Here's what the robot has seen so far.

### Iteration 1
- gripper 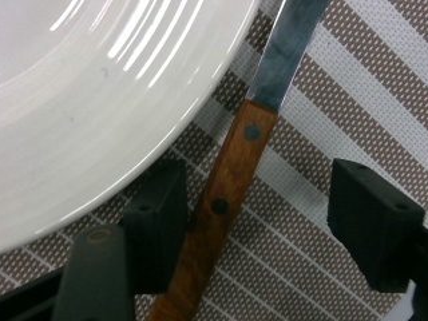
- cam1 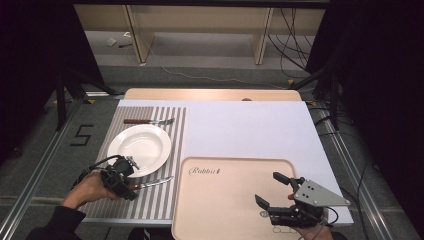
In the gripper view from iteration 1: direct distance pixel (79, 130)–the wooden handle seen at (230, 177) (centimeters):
4.7

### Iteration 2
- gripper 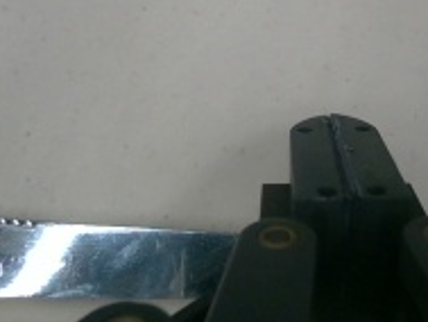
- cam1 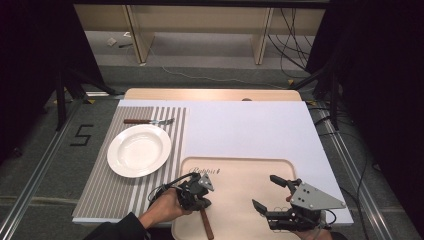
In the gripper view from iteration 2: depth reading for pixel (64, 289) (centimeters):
11.4
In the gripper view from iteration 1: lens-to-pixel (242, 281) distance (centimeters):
12.1

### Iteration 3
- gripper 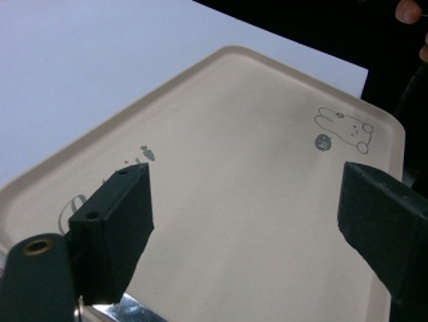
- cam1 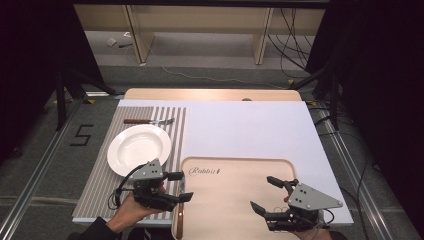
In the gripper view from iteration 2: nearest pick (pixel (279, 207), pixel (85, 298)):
pixel (279, 207)
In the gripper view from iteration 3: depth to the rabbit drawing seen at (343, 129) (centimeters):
35.1
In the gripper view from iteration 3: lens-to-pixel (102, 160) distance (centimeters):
24.9
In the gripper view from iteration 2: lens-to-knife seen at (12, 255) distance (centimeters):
11.5
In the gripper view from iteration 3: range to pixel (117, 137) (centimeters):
27.1
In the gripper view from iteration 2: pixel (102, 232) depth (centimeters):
11.4
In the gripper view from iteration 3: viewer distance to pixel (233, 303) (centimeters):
19.0
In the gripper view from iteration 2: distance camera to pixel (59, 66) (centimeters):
11.9
